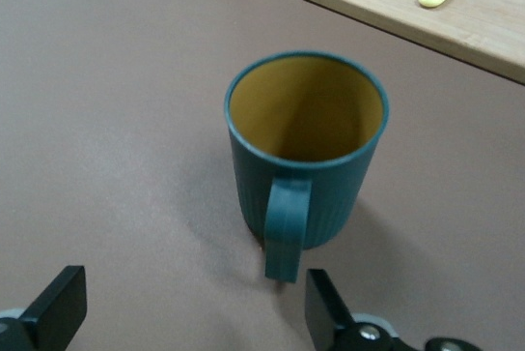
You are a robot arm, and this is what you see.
the cup located at (306, 111) offset from the gripper tips along pointing direction - 0.092 metres
in-hand camera vertical offset from the gripper's centerline to the cup located at (306, 111) - up by 0.078 metres
the cup located at (306, 111) horizontal side vs hand - right
